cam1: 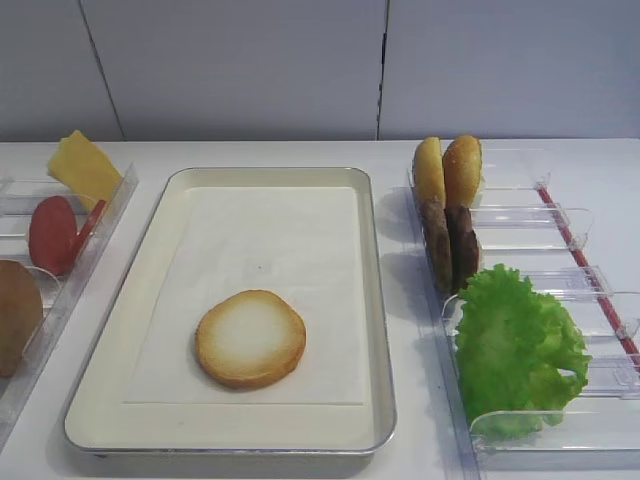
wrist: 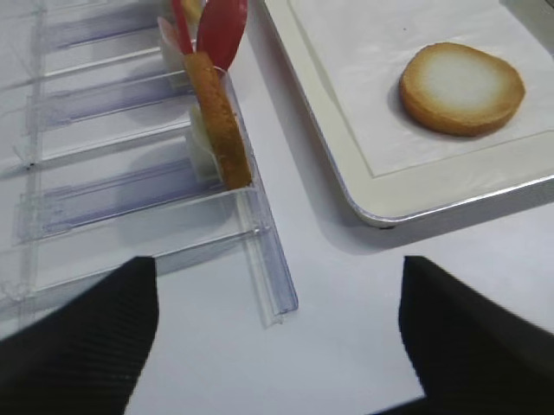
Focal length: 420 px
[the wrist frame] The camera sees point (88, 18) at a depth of 46.1 cm.
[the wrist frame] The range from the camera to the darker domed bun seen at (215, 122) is 25.4 cm.
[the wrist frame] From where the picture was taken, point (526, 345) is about 7.3 cm away.
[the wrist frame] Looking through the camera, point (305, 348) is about 26.6 cm away.
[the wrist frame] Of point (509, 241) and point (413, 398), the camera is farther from point (509, 241).
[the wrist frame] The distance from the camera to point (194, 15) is 41.7 cm.
